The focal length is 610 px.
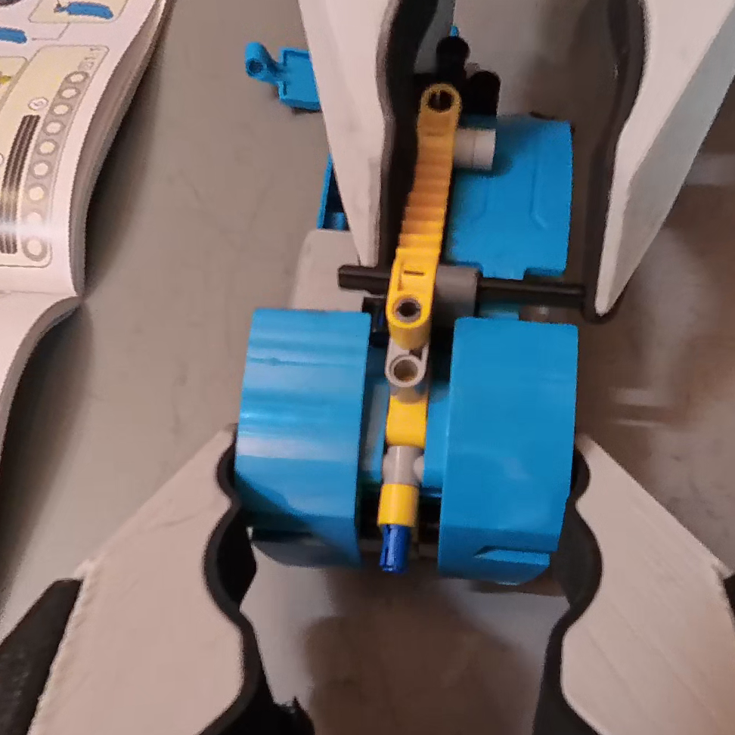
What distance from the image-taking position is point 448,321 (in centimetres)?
12.4

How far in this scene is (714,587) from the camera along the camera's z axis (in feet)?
0.26

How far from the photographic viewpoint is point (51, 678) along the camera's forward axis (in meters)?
0.07

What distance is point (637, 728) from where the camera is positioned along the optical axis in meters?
0.06

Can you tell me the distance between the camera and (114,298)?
20.6 centimetres

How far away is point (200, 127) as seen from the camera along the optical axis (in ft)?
0.78

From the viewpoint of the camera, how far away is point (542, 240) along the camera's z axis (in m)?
0.13

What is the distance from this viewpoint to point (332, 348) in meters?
0.12
